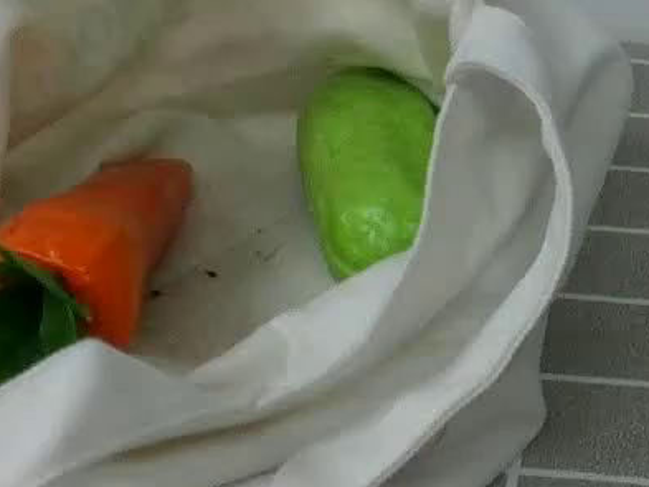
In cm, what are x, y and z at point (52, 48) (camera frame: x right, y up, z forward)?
(-6.5, 4.7, 37.5)

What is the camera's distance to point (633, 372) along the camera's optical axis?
0.384m

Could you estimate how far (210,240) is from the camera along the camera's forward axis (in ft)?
1.423

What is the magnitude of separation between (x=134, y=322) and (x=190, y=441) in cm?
6.1

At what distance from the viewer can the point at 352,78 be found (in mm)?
443

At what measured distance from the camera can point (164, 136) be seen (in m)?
0.431

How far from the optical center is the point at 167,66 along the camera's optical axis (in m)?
0.409

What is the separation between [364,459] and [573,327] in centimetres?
10.4

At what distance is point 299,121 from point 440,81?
47 millimetres

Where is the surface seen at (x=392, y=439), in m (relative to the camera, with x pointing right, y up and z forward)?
(0.014, -0.042, 0.319)

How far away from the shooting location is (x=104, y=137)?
409 millimetres

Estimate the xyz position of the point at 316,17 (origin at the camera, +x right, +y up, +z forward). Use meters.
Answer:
(-0.002, 0.063, 0.421)

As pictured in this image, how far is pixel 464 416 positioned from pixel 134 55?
133 millimetres

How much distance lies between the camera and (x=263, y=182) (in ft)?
1.488

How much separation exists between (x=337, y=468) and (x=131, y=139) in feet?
0.443

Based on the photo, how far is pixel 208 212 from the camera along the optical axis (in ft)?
1.459

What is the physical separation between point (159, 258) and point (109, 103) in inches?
1.67

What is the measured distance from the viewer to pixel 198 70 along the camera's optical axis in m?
0.419
